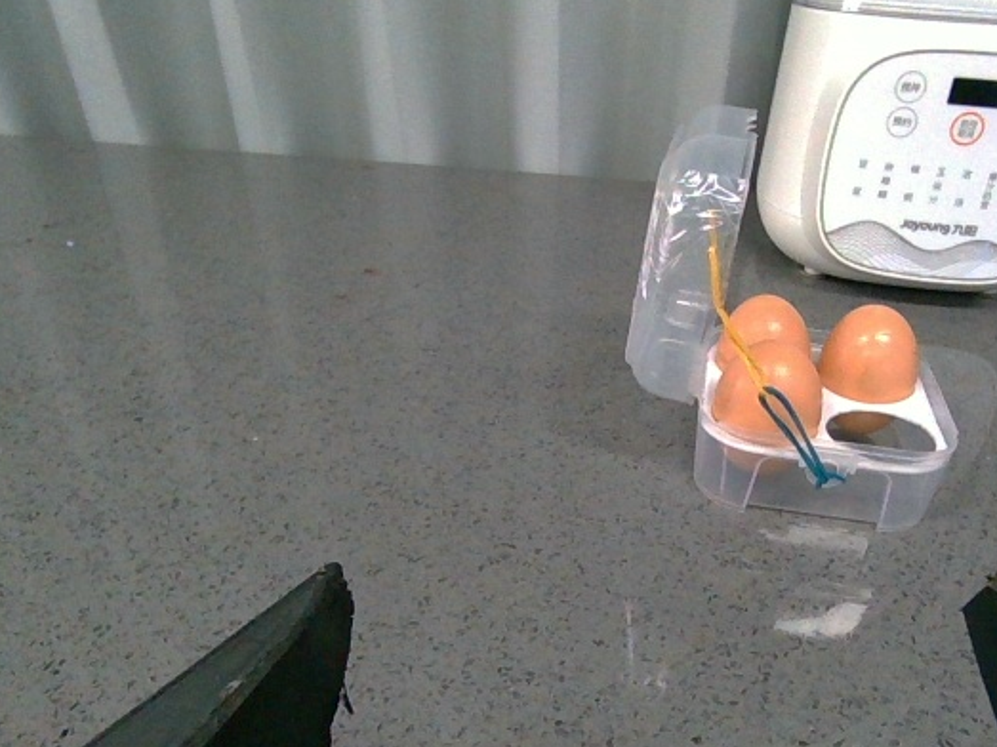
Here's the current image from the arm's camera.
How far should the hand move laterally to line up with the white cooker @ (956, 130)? 20.4 cm to the right or so.
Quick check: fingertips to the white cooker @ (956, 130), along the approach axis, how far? 39.2 cm in the pointing direction.
